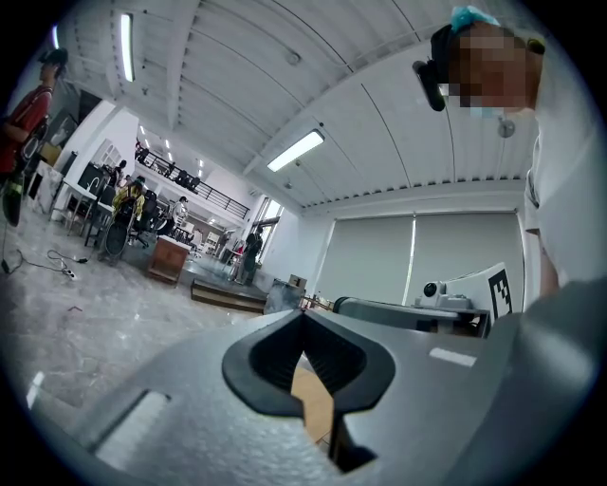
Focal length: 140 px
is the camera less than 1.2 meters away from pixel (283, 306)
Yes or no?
no
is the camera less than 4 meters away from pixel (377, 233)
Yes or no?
yes
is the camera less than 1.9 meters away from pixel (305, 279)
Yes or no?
no
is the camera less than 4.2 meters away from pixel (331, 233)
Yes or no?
yes
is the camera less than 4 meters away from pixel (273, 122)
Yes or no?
yes
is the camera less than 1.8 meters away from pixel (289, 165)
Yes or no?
no
